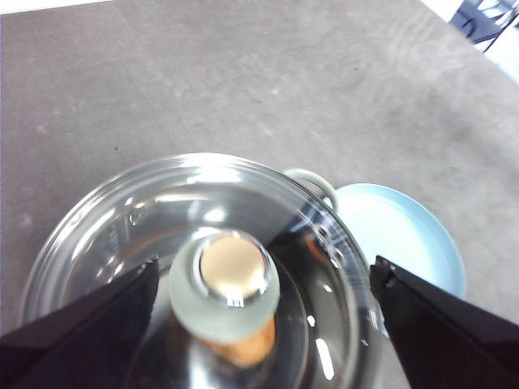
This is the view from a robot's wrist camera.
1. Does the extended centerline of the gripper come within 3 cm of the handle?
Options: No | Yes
No
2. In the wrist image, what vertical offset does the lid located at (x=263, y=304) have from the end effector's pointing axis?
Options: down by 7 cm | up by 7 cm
down by 7 cm
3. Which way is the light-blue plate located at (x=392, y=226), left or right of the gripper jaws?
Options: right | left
right
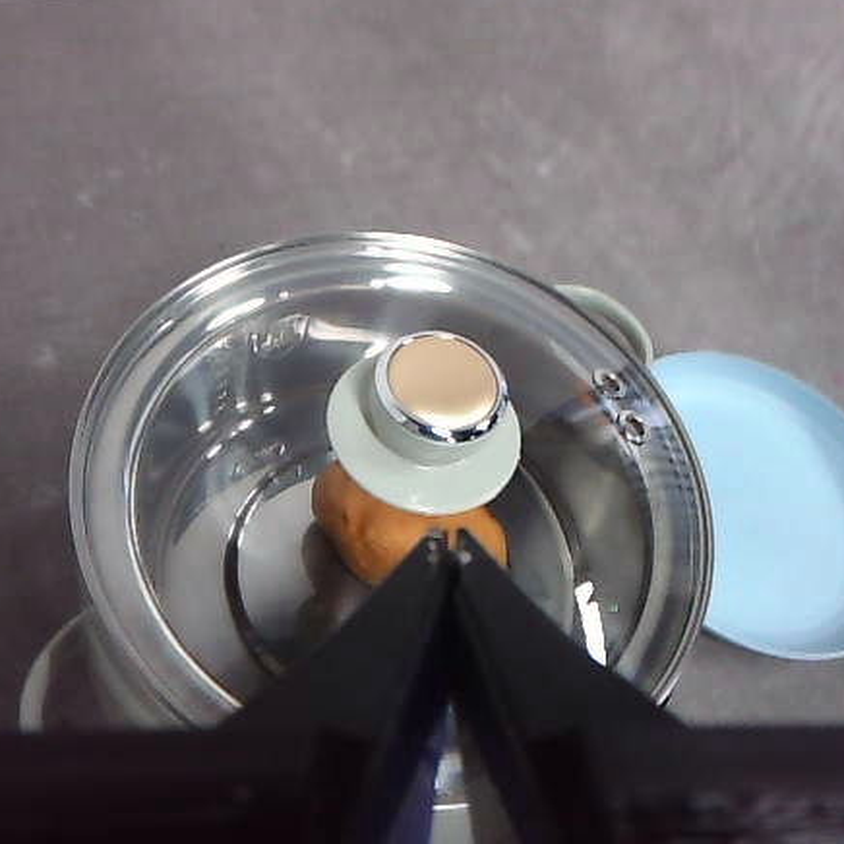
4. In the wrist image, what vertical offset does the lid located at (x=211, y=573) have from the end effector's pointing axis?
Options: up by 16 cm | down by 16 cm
down by 16 cm
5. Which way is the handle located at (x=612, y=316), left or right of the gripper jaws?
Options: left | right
right
